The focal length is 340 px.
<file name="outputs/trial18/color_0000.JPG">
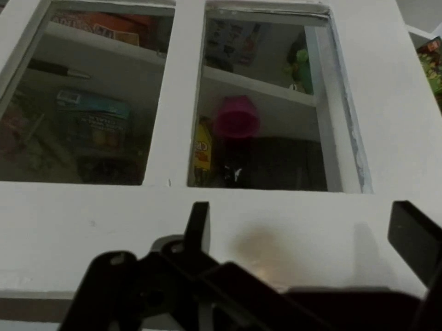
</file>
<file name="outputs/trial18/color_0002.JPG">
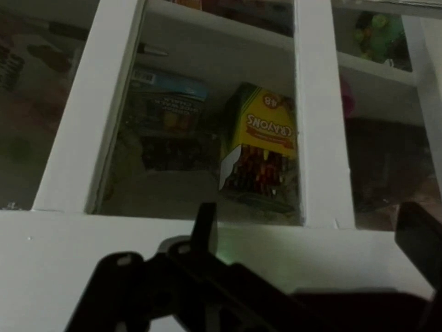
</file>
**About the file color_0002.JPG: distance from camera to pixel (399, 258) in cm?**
16.5 centimetres

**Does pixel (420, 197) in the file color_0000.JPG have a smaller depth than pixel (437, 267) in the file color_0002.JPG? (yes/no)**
no

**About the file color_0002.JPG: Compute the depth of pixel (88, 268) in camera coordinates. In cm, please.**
15.9 centimetres

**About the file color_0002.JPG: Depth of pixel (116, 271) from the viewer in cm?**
10.3 centimetres

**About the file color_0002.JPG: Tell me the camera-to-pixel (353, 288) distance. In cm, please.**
15.8 centimetres

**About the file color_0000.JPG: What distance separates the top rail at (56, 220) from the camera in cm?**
18.7 centimetres

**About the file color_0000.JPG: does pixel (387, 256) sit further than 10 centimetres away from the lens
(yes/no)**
yes

